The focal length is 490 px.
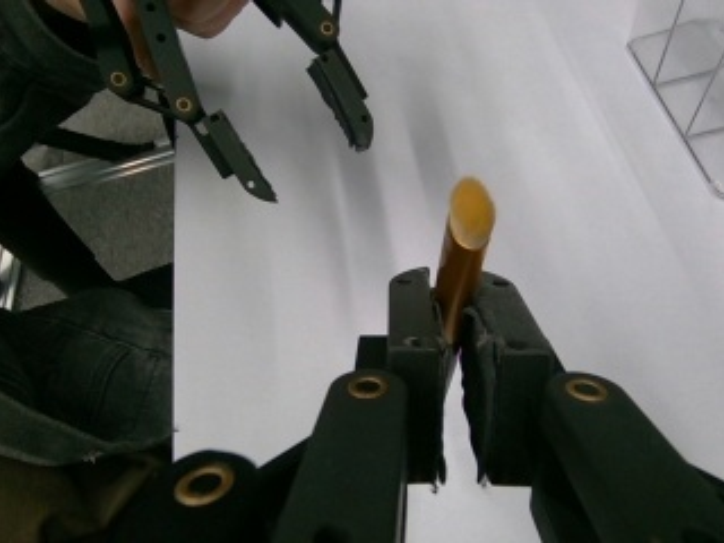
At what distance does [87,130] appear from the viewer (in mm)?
1276

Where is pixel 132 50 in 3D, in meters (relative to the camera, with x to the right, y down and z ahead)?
(-0.087, -0.084, 0.193)

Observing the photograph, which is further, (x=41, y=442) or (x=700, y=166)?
(x=41, y=442)

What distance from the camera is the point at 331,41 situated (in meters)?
0.20

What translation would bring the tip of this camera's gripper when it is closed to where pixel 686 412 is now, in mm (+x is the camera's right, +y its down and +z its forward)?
(119, 53, 84)

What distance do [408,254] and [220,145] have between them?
0.375 ft

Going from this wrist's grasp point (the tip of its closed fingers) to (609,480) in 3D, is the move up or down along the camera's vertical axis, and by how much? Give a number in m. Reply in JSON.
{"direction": "down", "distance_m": 0.017}

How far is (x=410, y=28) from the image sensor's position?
0.35 metres

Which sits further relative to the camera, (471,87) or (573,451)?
(471,87)

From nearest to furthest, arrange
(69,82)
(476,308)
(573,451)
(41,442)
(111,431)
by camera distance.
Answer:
1. (573,451)
2. (476,308)
3. (69,82)
4. (41,442)
5. (111,431)

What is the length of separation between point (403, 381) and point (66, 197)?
51.97 inches

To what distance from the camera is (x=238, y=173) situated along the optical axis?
0.19 metres

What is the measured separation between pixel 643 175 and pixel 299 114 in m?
0.22

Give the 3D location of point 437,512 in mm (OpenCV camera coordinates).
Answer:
(32, 101, 204)

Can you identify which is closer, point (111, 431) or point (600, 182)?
point (600, 182)

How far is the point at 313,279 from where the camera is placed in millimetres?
272

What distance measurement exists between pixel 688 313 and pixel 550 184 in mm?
95

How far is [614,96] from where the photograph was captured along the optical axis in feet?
0.92

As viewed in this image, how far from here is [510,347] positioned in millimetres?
78

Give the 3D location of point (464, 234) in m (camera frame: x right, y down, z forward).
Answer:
(0.017, -0.006, 0.080)

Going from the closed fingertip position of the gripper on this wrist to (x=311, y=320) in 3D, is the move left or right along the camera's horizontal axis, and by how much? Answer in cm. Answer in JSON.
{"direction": "left", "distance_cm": 4.3}

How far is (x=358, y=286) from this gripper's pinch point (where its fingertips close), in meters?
0.15

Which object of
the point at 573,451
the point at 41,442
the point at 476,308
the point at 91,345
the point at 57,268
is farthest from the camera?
the point at 57,268

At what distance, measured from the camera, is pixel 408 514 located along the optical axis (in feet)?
0.68

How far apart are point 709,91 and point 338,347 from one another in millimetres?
220

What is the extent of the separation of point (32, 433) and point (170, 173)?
92.5 centimetres

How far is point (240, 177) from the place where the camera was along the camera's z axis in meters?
0.19
